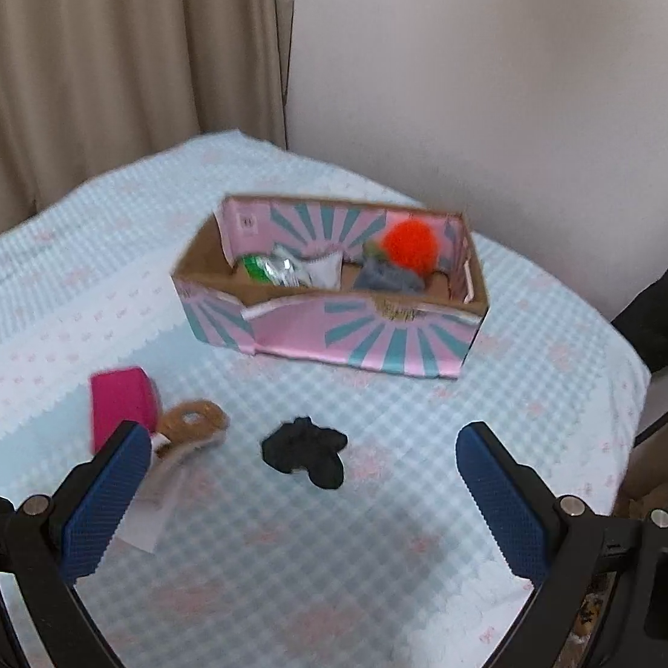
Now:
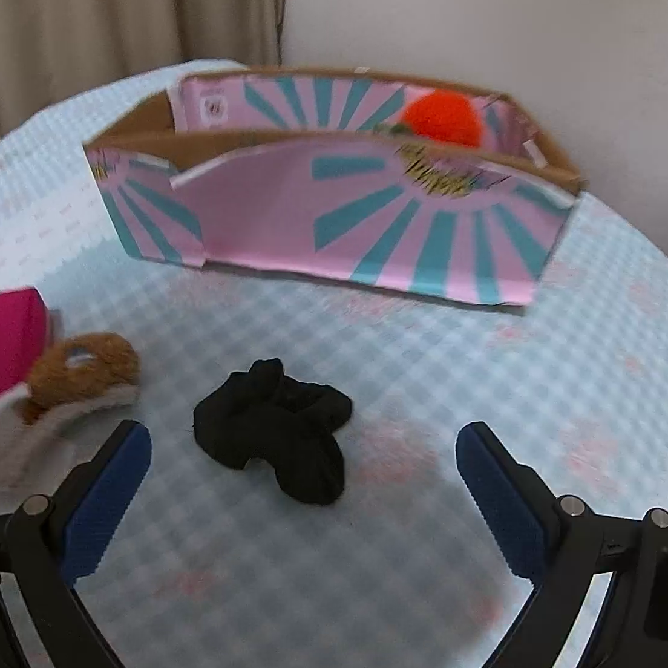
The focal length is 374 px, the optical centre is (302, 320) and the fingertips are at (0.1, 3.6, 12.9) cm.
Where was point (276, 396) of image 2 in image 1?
[308, 434]
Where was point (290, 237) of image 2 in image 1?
[310, 340]
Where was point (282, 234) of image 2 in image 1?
[305, 338]
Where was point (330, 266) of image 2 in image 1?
[334, 355]
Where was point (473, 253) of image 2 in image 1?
[419, 349]
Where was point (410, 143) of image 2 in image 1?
[379, 296]
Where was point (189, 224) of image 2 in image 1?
[246, 329]
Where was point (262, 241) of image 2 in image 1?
[292, 340]
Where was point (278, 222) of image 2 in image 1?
[303, 332]
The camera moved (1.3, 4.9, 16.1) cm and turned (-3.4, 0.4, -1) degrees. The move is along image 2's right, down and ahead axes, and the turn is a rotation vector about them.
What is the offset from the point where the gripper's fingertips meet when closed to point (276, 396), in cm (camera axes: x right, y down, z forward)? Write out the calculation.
Match in image 1: (308, 434)
Lens distortion: small
Without the rotation = (308, 434) rotated by (3.4, -0.4, 1) degrees = (304, 410)
Disparity in x = 304 - 276 = 28 px
Pixels from centre = 304 - 302 = 2 px
Depth = (focal length * move right - pixels from centre * move ahead) / disparity = (374 * 1.3 - 2 * 16.1) / 28 = (486.2 - 32.2) / 28 = 454 / 28 = 16.2 cm
Right of the camera = (x - centre x) * depth / focal length = (276 - 302) * 16.2 / 374 = -1.1 cm
Down from the camera = (y - centre y) * depth / focal length = (396 - 320) * 16.2 / 374 = 3.3 cm
From the fingertips = (right, down, depth) - fingertips = (-1.1, 3.3, 16.2) - (0.1, 3.6, 12.9) = (-1.2, -0.3, 3.3) cm
If I closed now, would that point be between the fingertips? no
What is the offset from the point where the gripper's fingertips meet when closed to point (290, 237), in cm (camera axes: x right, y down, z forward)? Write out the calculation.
Match in image 1: (310, 340)
Lens distortion: small
Without the rotation = (310, 340) rotated by (3.4, -0.4, 1) degrees = (307, 318)
Disparity in y = 318 - 237 = 81 px
Pixels from centre = 318 - 320 = -2 px
Depth = (focal length * move down - pixels from centre * move ahead) / disparity = (374 * 4.9 - (-2) * 16.1) / 81 = (1832.6 - (-32.2)) / 81 = 1864.8 / 81 = 23.0 cm
Right of the camera = (x - centre x) * depth / focal length = (290 - 302) * 23.0 / 374 = -0.7 cm
Down from the camera = (y - centre y) * depth / focal length = (237 - 320) * 23.0 / 374 = -5.1 cm
From the fingertips = (right, down, depth) - fingertips = (-0.7, -5.1, 23.0) - (0.1, 3.6, 12.9) = (-0.8, -8.7, 10.1) cm
If I closed now, would that point be between the fingertips? no
